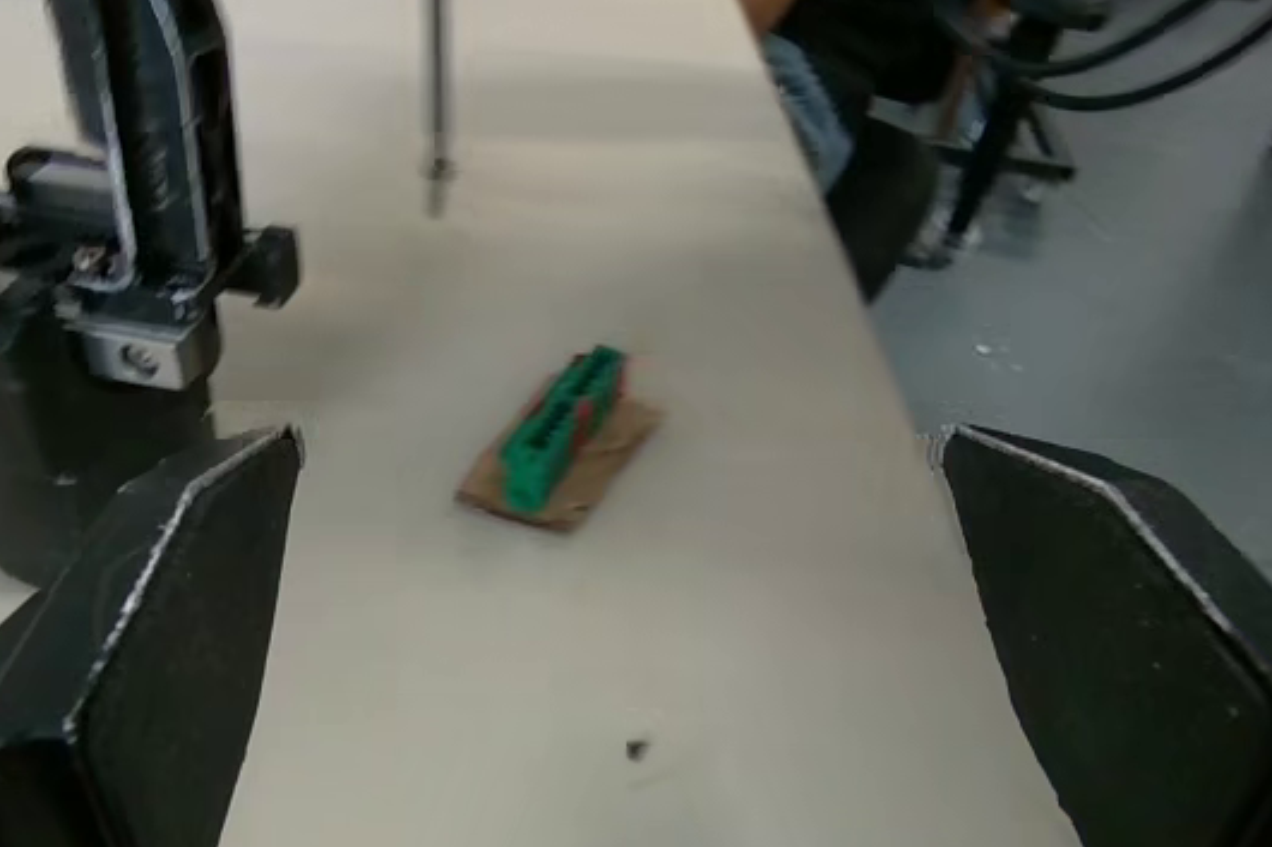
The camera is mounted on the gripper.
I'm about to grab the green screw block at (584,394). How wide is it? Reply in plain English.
The width across the green screw block at (584,394) works out to 1.3 cm.
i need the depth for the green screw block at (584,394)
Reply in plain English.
From the viewpoint of this photo, the green screw block at (584,394) is 20.9 cm away.
